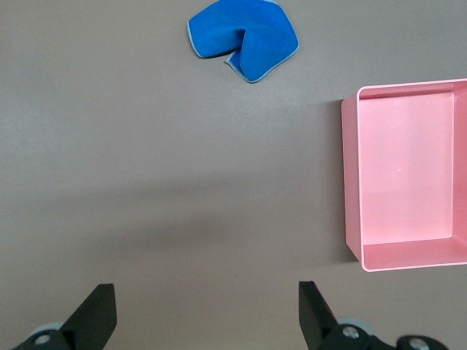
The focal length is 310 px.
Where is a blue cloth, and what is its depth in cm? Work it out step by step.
Position in the image: (245, 23)
Edges: (217, 0), (268, 72)
Size in the image = sqrt((268 - 217)^2 + (72 - 0)^2) = 88 px
Physical size: about 15.9 cm
Depth = focal length * physical size / size in the image = 310 * 15.9 / 88 = 56.0 cm
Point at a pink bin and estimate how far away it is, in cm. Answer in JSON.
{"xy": [414, 136], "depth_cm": 61.8}
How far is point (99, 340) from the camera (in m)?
0.13
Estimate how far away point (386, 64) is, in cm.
60.0
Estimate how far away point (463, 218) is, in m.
0.61
